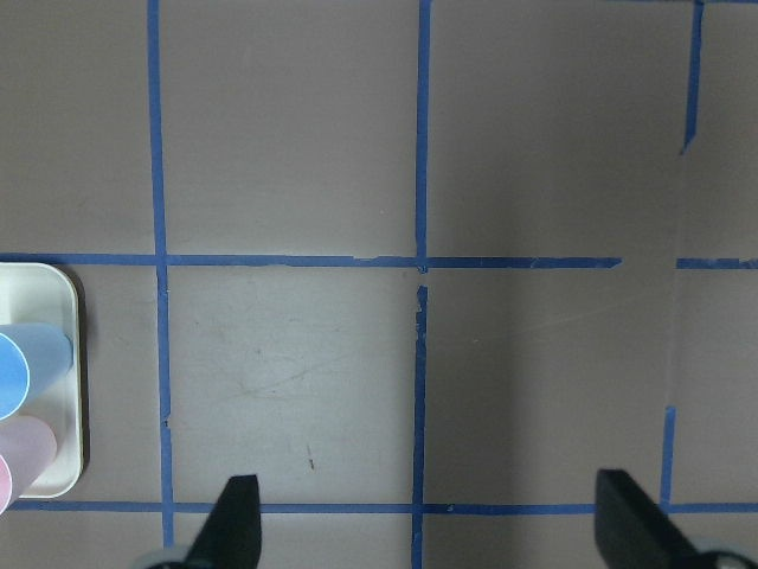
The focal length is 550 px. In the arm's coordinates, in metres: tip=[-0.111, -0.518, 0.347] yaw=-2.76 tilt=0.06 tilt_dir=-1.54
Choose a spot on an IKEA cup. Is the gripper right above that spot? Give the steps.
IKEA cup: pixel (36, 350)
Where the gripper would land: (391, 326)
Error right in the image ≈ -0.295 m
Error up in the image ≈ -0.005 m
Image right, in the arm's axes = (cos(yaw), sin(yaw)) = (cos(-2.76), sin(-2.76)) = (-0.928, -0.372)
Image up, in the arm's axes = (-sin(yaw), cos(yaw)) = (0.372, -0.928)
Move = error right · image right + error up · image up = -0.295 · (-0.928, -0.372) + (-0.005) · (0.372, -0.928) = (0.272, 0.114) m
Target = tip + move = (-0.111, -0.518) + (0.272, 0.114) = (0.161, -0.404) m
Length of the move = √(0.272² + 0.114²) = 0.295 m
Lined up (within 0.02 m)? 0.295 ≥ 0.02, so no
